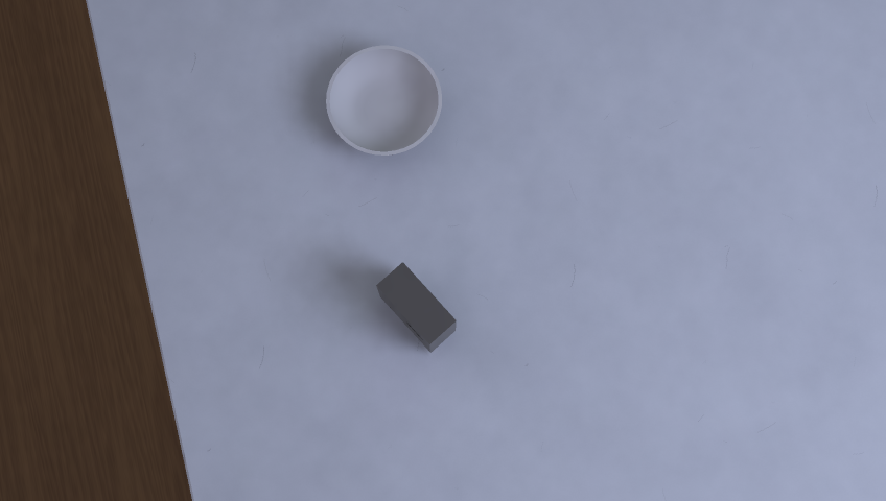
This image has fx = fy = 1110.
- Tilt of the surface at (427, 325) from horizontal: 0°
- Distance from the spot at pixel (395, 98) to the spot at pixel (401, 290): 17.6 cm
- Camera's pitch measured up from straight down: 12°
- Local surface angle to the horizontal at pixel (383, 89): 0°
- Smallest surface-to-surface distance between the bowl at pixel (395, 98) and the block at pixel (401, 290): 9.4 cm
